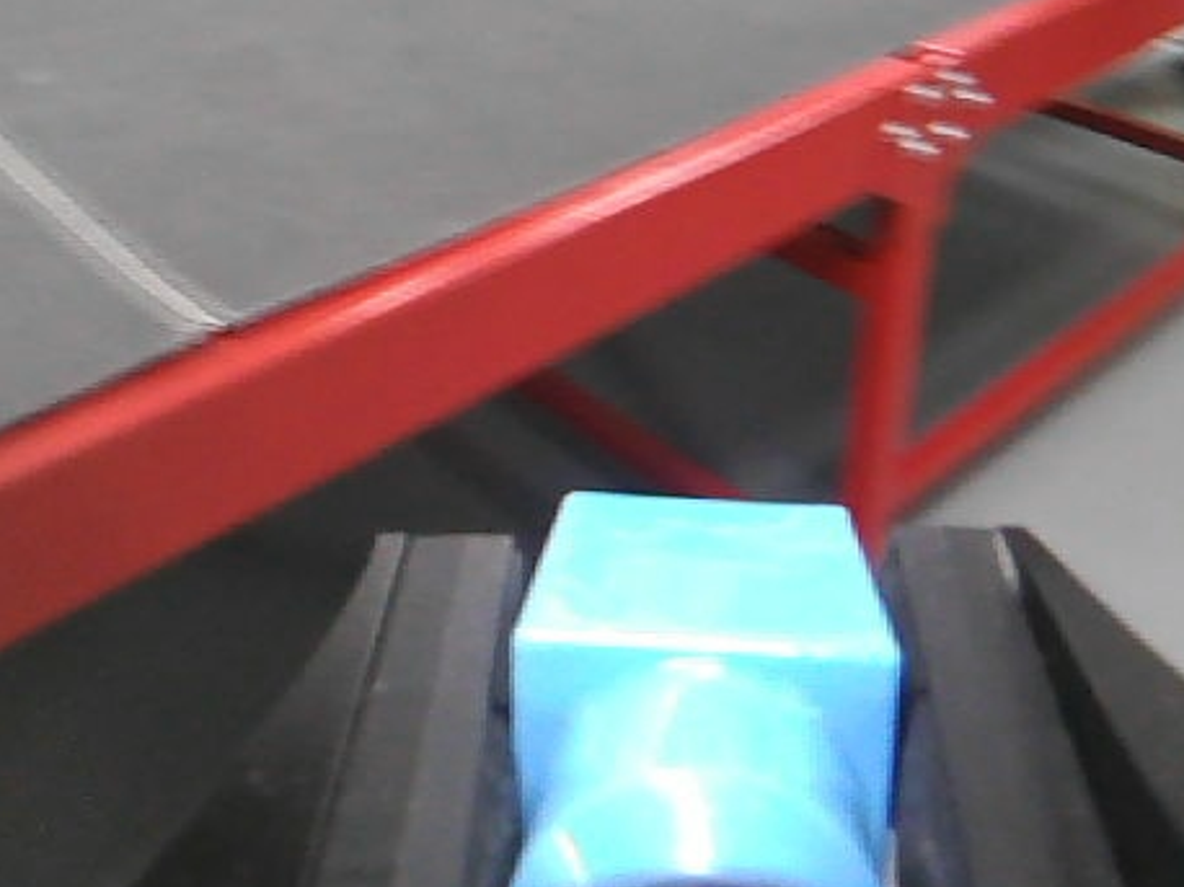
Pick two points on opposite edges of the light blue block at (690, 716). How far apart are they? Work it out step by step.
Actual span ~ 3.1 cm
Opposite edges: (510, 716), (900, 716)
Apparent span = 900 - 510 = 390 px
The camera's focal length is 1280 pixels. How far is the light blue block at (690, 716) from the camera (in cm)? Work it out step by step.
Distance = focal length * actual span / apparent span = 1280 * 3.1 / 390 = 10.2 cm
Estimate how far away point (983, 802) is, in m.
0.086
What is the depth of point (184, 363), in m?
0.629
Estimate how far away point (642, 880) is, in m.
0.087
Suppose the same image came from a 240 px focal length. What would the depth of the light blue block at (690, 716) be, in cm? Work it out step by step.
Distance = focal length * actual span / apparent span = 240 * 3.1 / 390 = 1.9 cm
